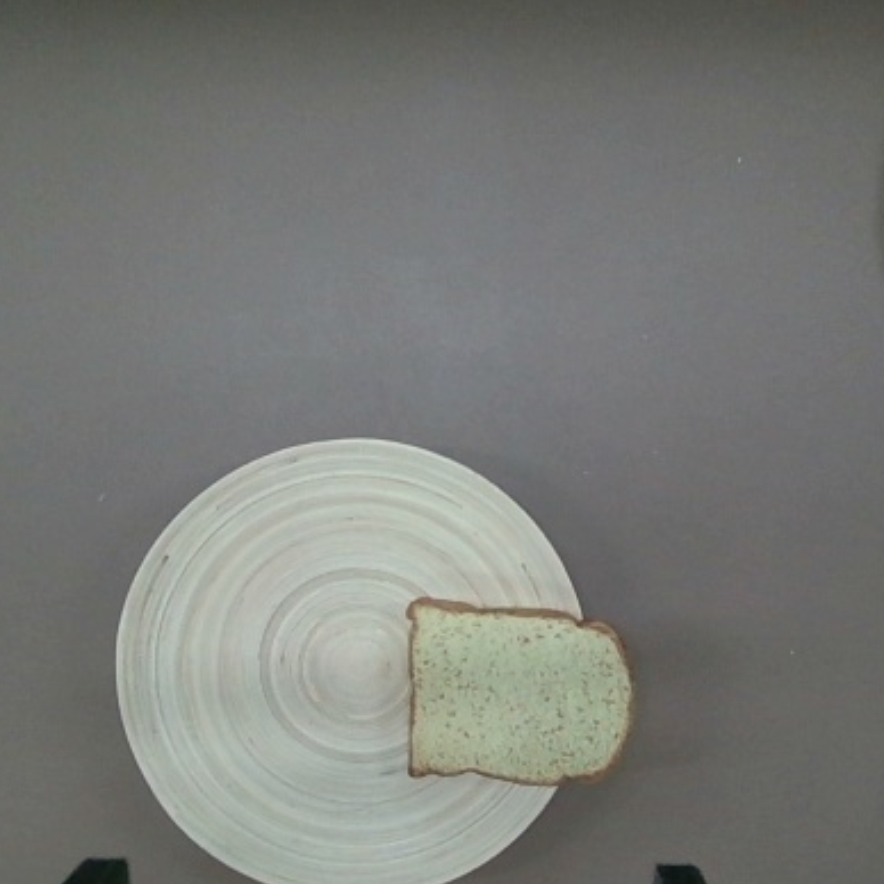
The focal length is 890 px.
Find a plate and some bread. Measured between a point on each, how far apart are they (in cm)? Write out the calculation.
Plate: at (265, 627), depth: about 58.0 cm
Bread: at (522, 691), depth: about 55.0 cm
Gap in the image plane: about 17.1 cm
Depth gap = 58.0 - 55.0 = 3.0 cm
Straight-line distance = sqrt(gap in the image plane^2 + depth gap^2) = sqrt(17.1^2 + 3.0^2) = 17.4 cm
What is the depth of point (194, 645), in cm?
57.1
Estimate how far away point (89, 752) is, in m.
0.600
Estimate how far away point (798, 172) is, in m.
0.564
